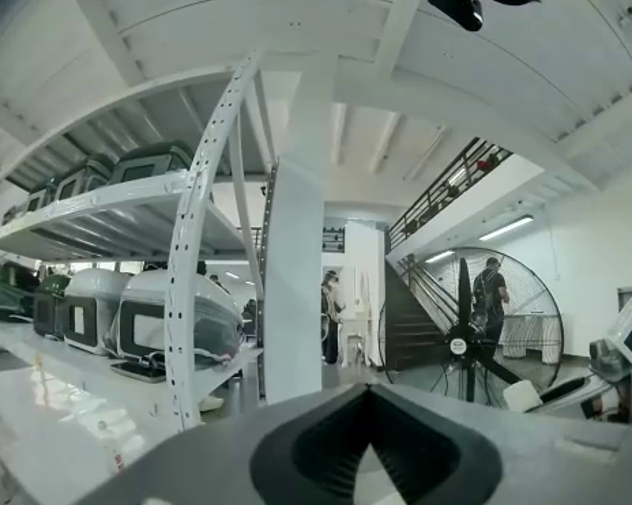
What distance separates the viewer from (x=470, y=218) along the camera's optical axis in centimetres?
250.4

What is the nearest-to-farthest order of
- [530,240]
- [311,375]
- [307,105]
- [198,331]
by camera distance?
[198,331], [311,375], [307,105], [530,240]

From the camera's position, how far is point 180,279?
0.34 meters

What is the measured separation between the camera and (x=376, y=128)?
4553 mm

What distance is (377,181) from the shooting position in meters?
5.74

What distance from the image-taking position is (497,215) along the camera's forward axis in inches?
101.94

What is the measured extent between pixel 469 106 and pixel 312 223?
5.152ft

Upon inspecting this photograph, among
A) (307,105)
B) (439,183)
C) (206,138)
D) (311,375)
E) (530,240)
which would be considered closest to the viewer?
(206,138)

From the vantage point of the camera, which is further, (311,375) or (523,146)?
(523,146)

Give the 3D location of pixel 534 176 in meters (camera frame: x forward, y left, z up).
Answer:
(1.369, -2.192, 0.921)

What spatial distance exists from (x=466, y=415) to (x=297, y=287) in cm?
74.6

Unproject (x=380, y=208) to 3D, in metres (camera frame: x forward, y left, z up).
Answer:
(5.805, -1.847, 1.316)

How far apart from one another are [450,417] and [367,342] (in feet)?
10.23

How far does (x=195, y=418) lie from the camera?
28.5 cm

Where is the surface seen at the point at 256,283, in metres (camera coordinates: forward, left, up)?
(0.794, 0.229, -0.117)

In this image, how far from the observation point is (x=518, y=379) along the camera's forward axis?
0.42m

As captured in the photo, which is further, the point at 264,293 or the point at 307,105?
the point at 307,105

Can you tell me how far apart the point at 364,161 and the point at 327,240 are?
2.59m

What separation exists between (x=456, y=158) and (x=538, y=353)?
351.6 cm

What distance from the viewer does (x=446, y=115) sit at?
3.921ft

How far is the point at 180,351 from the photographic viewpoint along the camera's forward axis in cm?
30.9

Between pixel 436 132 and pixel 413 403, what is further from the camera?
pixel 436 132

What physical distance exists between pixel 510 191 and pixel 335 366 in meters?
3.38
